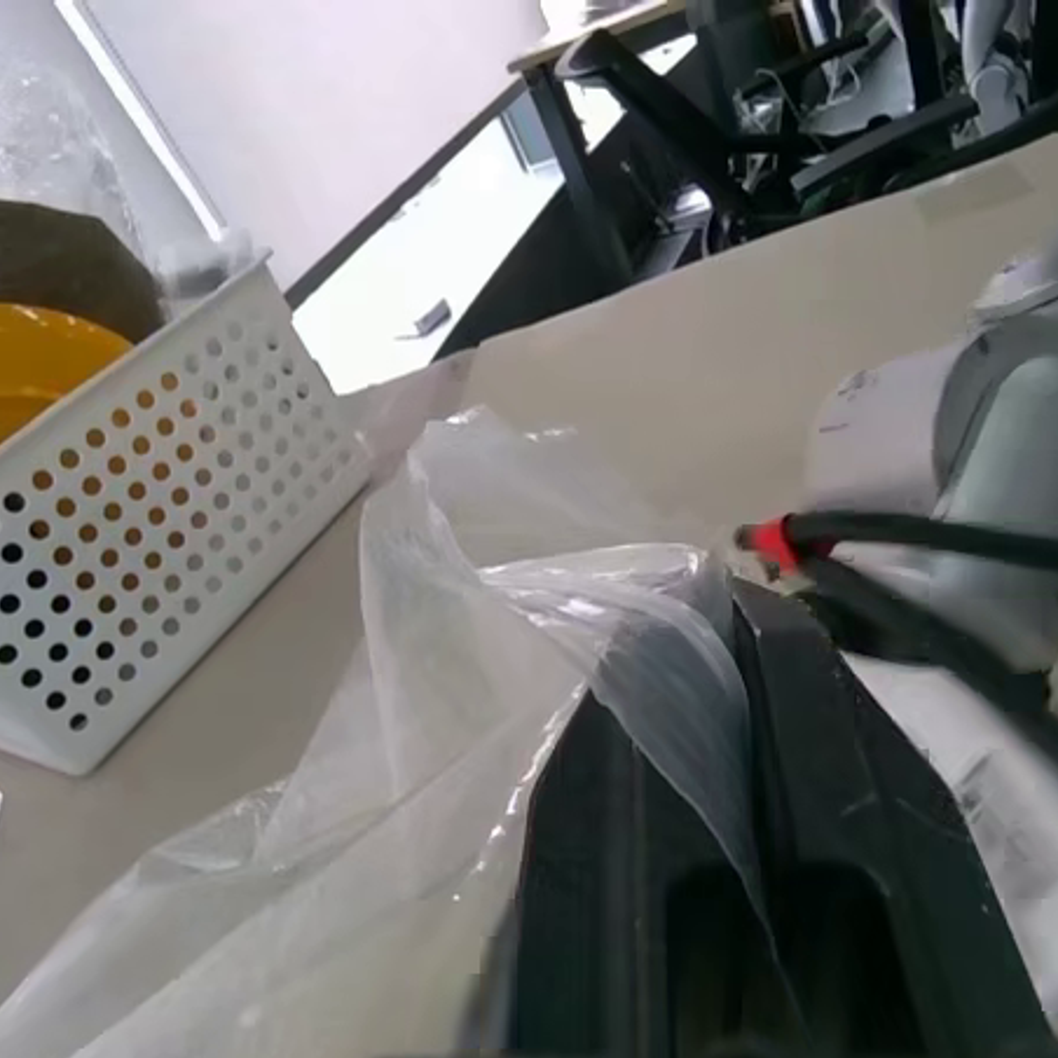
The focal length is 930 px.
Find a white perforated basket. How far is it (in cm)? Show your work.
Pixel: (71, 574)
Edge pixels: (35, 420), (205, 652)
Size in pixels = sqrt((205 - 35)**2 + (652 - 420)**2) = 288 px
Actual size ~ 13.7 cm
Distance from the camera = focal length * actual size / size in pixels = 930 * 13.7 / 288 = 44.2 cm
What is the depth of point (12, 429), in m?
0.457
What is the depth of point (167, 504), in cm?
46.6
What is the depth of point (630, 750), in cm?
6.9
